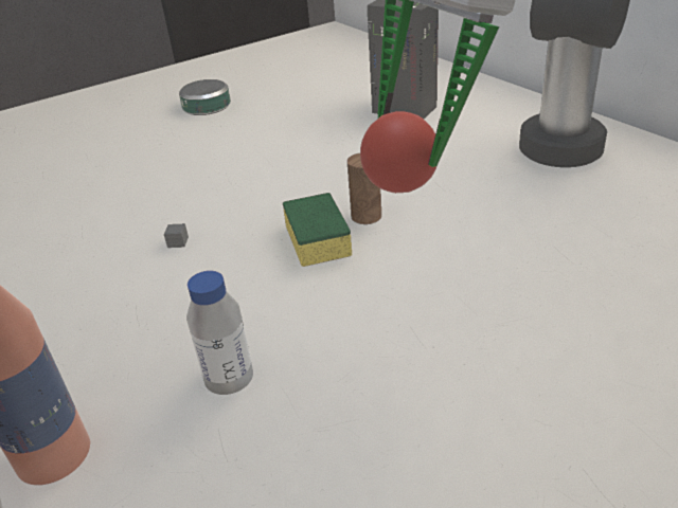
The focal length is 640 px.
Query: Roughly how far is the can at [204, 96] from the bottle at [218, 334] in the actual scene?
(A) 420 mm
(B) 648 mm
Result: (B)
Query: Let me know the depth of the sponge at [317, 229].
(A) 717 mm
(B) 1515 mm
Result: (A)
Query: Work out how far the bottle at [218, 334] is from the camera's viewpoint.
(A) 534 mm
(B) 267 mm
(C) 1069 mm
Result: (A)
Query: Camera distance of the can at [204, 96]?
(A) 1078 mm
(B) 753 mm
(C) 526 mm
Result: (A)
